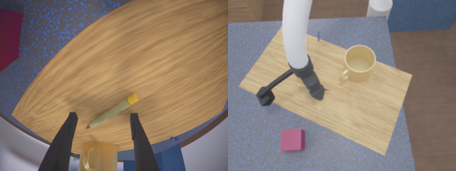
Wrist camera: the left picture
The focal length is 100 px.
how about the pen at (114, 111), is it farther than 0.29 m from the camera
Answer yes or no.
no

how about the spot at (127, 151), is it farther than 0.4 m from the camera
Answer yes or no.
no

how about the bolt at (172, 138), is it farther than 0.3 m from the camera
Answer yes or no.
no

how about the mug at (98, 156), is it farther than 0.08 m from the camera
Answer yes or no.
yes

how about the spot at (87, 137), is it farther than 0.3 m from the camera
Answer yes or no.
no

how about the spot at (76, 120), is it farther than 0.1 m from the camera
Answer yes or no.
yes

